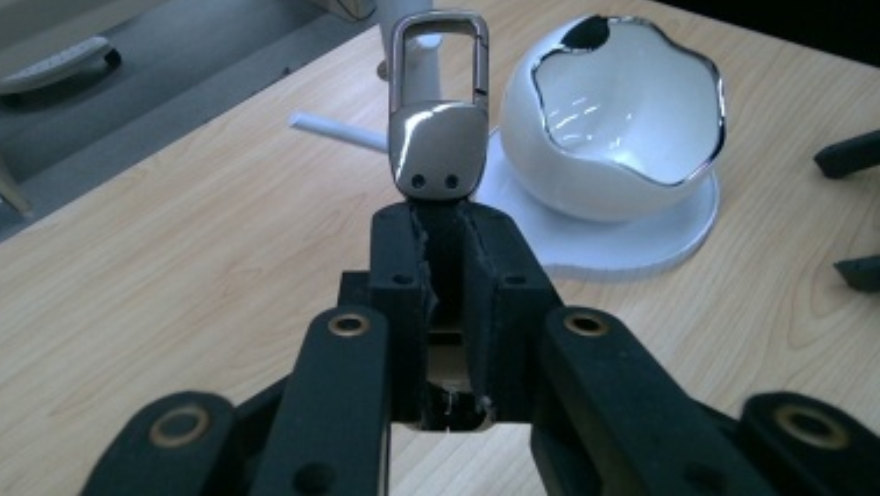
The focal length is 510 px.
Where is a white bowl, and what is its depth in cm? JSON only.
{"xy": [613, 108], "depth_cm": 36.1}
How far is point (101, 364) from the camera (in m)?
0.333
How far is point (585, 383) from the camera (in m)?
0.060
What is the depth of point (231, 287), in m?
0.359
